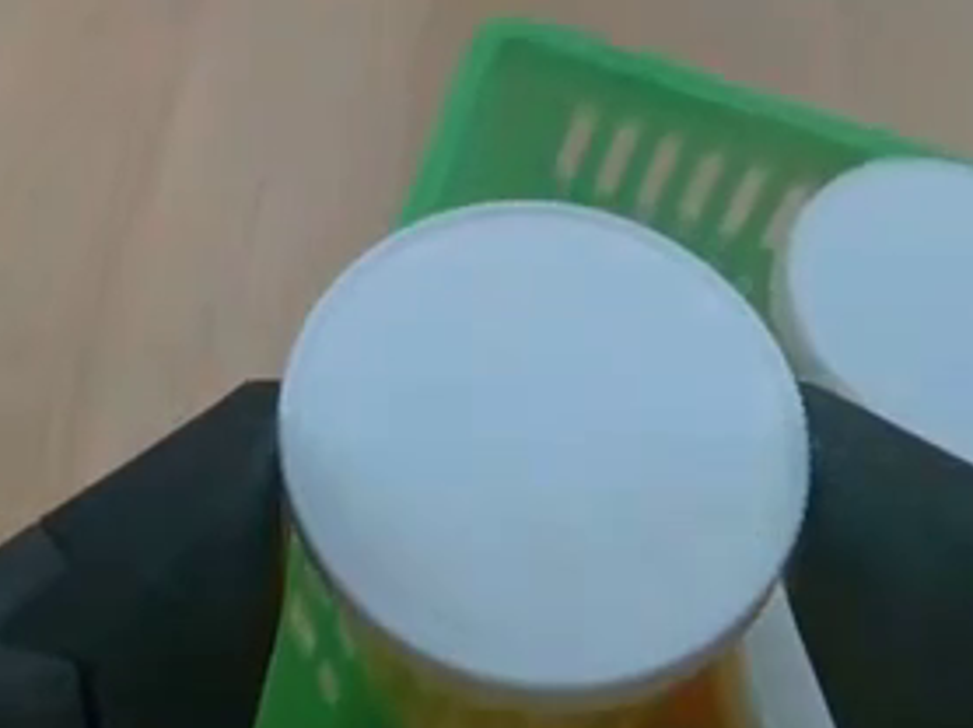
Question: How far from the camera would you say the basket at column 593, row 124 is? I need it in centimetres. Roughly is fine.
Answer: 18 cm

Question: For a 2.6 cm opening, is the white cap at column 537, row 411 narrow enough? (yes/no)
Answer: no

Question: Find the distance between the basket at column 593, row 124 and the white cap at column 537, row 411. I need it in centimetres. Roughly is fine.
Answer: 9 cm

